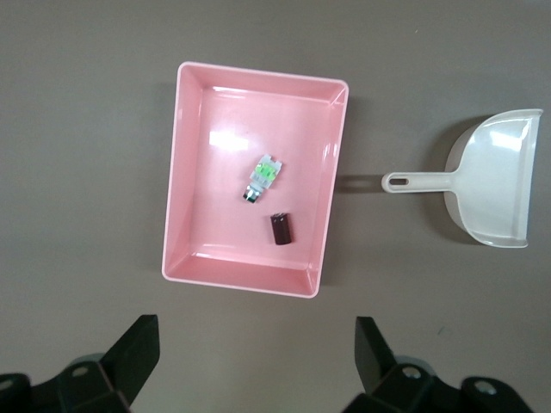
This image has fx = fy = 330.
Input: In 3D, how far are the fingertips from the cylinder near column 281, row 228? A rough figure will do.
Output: 41 cm
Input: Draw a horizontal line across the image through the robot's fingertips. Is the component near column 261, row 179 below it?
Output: No
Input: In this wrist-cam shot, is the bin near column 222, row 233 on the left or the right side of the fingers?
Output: Left
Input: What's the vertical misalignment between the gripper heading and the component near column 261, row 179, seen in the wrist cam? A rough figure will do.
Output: 8 cm up
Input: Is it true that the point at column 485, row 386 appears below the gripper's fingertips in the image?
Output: Yes
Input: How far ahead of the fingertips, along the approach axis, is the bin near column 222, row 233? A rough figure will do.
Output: 43 cm
